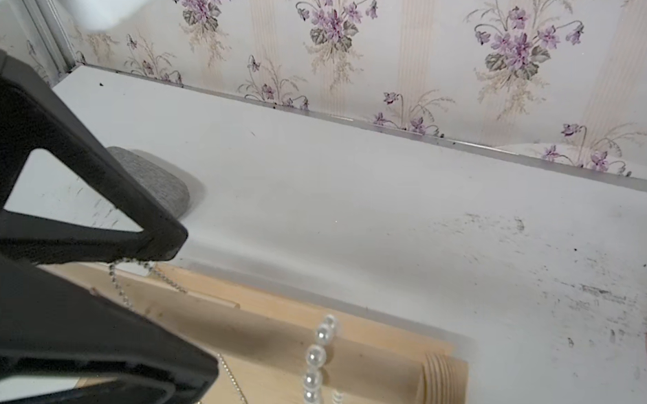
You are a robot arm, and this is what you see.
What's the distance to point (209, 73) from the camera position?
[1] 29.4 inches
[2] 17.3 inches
[1] 29.4 inches

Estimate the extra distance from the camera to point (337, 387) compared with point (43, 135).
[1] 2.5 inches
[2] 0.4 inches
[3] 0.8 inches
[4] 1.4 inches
[4] 1.4 inches

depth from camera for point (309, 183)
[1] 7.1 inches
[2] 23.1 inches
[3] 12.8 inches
[2] 23.1 inches

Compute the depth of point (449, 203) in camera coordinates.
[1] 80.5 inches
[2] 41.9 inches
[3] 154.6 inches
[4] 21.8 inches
[4] 21.8 inches

